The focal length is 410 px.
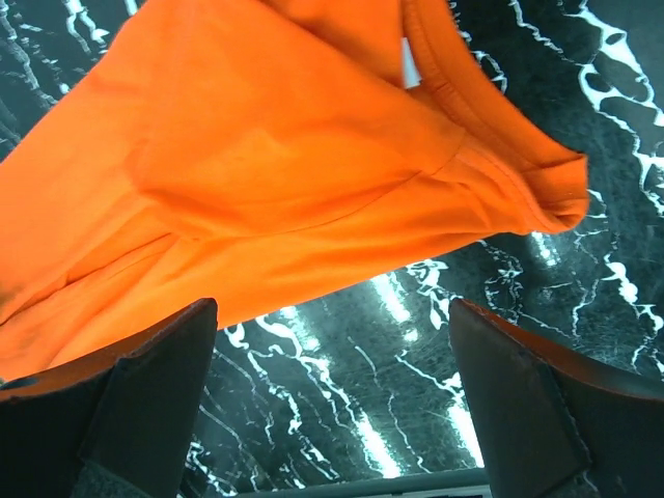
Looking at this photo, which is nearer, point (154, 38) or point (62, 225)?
point (154, 38)

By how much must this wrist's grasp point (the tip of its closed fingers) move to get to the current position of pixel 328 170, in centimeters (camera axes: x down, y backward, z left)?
(-7.0, -9.8, 0.3)

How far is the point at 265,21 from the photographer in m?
0.23

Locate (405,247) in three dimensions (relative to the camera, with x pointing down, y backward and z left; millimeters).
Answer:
(-4, -259, -44)

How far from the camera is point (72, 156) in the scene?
32.2cm

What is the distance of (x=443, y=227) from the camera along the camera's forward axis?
0.801 feet

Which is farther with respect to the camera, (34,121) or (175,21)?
(34,121)

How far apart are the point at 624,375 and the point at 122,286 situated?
38.1 cm

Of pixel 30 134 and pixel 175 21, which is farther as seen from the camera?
pixel 30 134

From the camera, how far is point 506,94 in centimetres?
21.8

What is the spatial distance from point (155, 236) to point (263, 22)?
189mm

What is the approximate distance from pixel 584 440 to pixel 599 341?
227mm

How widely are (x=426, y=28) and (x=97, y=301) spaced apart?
0.36 metres

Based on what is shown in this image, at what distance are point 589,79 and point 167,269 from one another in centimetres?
31.6

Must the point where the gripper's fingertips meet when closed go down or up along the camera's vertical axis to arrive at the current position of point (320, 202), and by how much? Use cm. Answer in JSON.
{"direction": "up", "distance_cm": 5.2}

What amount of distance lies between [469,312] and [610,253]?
159 millimetres

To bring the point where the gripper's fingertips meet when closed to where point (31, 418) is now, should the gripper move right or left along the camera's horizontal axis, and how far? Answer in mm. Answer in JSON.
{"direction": "left", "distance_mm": 43}

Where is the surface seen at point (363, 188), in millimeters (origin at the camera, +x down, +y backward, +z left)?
(-40, -249, -17)

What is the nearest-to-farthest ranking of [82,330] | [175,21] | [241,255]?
[175,21], [241,255], [82,330]

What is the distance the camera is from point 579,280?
0.804 feet

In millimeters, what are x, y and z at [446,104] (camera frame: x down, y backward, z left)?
(-81, -219, -60)

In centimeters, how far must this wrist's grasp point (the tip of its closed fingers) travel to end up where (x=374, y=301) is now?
15.2

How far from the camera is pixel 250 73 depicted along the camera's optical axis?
0.24 meters

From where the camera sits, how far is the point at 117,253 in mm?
353

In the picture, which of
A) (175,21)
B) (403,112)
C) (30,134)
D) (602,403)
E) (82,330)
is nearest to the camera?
(602,403)

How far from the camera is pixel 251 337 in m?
0.35

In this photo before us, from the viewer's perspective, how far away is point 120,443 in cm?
8.3
